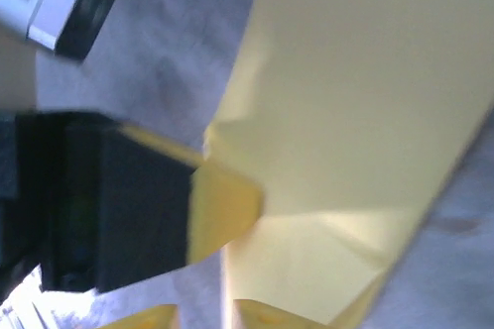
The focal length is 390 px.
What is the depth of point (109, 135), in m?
0.126
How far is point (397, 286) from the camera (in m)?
0.125
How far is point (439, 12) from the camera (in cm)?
11.9
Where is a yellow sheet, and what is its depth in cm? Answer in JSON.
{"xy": [378, 54], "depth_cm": 13.1}
